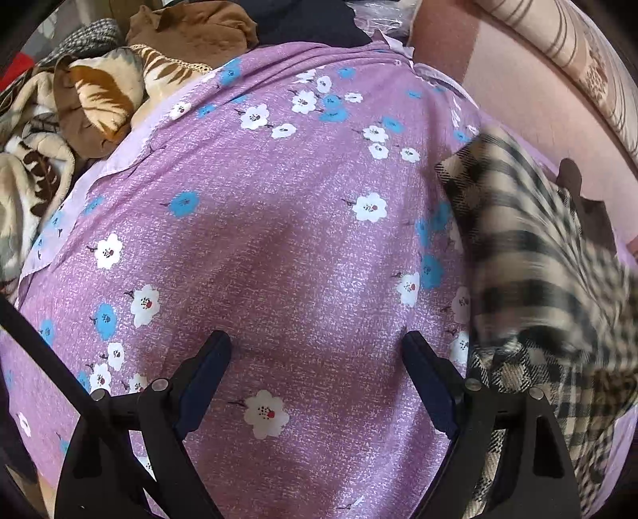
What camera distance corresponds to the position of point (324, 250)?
5.54 inches

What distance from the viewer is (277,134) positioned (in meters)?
0.17

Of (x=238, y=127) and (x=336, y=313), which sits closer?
(x=336, y=313)

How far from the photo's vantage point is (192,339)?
114mm

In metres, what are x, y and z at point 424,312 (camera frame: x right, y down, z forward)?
(0.062, 0.027, 0.131)

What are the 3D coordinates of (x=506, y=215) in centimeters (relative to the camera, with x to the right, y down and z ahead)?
(11.5, -3.1, 11.4)

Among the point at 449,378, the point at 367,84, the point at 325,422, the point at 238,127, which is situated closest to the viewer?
the point at 449,378

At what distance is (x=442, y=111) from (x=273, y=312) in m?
0.28

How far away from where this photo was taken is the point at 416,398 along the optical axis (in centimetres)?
11.1

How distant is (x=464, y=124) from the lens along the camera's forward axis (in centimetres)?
22.4

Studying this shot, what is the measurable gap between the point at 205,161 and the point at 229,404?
0.523 feet

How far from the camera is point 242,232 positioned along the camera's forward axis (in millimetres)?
139

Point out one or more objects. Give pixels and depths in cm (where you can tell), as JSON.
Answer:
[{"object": "checked garment", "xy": [530, 280]}, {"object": "purple floral bedsheet", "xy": [255, 224], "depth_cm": 14.2}]

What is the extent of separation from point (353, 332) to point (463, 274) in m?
0.08

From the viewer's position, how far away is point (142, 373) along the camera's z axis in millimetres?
101

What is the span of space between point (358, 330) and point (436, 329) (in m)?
0.05

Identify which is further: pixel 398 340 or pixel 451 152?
pixel 451 152

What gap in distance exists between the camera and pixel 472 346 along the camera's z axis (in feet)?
0.38
